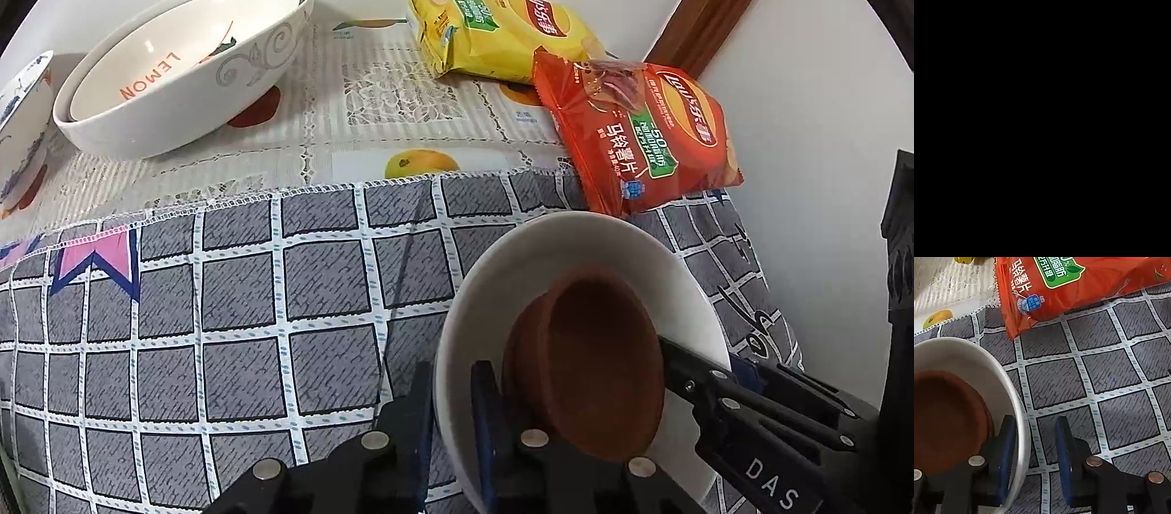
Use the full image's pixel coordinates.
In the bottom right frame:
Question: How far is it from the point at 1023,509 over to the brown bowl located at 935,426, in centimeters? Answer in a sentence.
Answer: The actual distance between the point at 1023,509 and the brown bowl located at 935,426 is close to 7.7 centimeters.

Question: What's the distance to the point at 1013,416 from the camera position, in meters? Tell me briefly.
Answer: The point at 1013,416 is at a depth of 0.111 meters.

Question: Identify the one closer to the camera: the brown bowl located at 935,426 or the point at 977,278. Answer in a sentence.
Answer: Looking at the brown bowl located at 935,426 and the point at 977,278, what sits nearer the lens is the brown bowl located at 935,426.

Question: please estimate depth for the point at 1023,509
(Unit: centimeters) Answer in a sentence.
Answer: Looking through the camera, the point at 1023,509 is about 11.4 centimeters away.

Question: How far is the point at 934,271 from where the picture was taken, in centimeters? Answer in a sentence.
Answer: The estimated depth of the point at 934,271 from the camera is 24.2 centimeters.

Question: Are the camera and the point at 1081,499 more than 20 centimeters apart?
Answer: No

